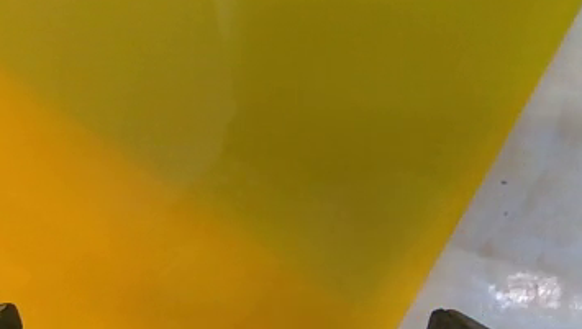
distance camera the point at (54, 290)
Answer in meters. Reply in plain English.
The camera is separated from the point at (54, 290) by 0.217 meters.
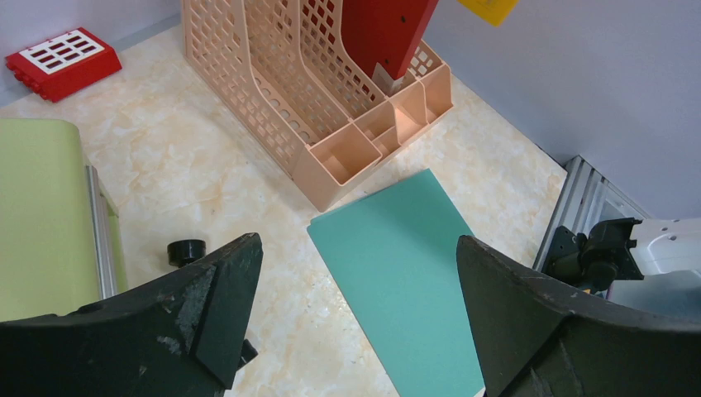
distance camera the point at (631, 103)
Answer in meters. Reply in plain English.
The camera is separated from the point at (631, 103) by 0.670 meters.
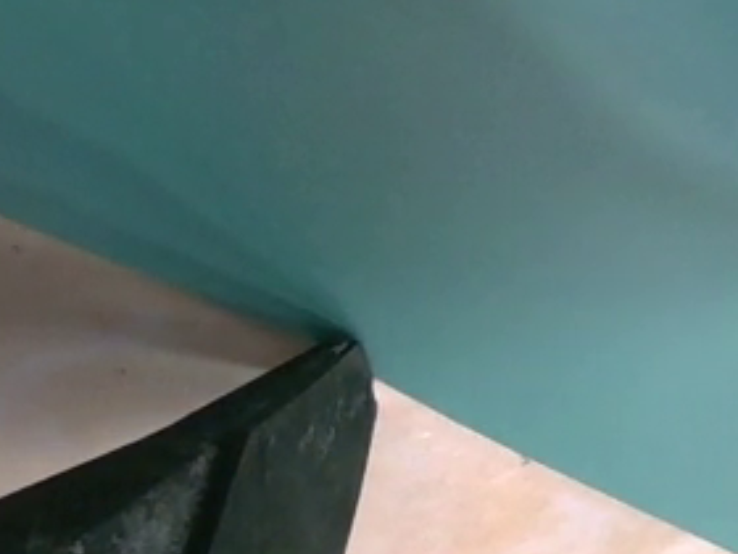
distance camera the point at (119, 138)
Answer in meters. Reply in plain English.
The camera is separated from the point at (119, 138) by 0.122 meters.
